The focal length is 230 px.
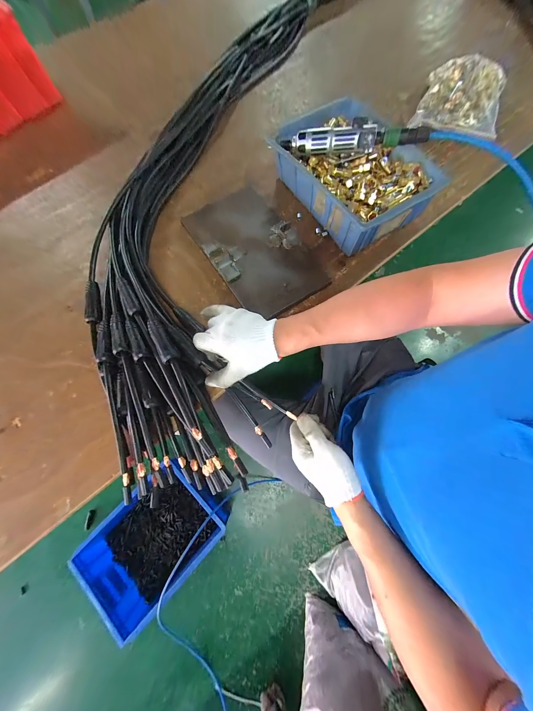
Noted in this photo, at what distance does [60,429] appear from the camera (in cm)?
38.1

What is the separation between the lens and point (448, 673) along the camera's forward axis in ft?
0.74

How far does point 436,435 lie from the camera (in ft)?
0.83

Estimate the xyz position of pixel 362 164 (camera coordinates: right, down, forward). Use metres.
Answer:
(0.187, -0.371, 0.444)

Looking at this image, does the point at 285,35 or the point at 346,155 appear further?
the point at 285,35

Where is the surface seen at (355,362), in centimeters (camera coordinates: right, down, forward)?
(22.6, 1.9, 58.4)

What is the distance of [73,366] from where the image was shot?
40.8 centimetres

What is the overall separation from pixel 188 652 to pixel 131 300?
1343 mm

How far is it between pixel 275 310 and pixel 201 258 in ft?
0.63

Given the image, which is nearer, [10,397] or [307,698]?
[10,397]

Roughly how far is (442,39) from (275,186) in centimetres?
73.7

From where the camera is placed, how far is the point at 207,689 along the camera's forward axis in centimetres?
85.2

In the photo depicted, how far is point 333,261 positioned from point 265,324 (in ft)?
0.70

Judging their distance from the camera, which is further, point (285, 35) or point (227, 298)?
point (285, 35)

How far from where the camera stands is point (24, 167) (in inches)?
20.32

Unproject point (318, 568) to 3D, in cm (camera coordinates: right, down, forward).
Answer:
(21.1, 86.3, 92.6)

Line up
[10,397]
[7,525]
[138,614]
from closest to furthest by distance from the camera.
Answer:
[7,525] → [10,397] → [138,614]

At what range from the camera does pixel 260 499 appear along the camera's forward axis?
3.373 ft

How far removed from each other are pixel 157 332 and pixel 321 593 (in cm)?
118.3

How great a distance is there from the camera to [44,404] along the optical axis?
38.9 centimetres

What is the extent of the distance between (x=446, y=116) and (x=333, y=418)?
2.498 ft

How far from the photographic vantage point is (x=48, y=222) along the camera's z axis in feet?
1.61

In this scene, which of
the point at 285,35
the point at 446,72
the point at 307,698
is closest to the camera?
the point at 446,72
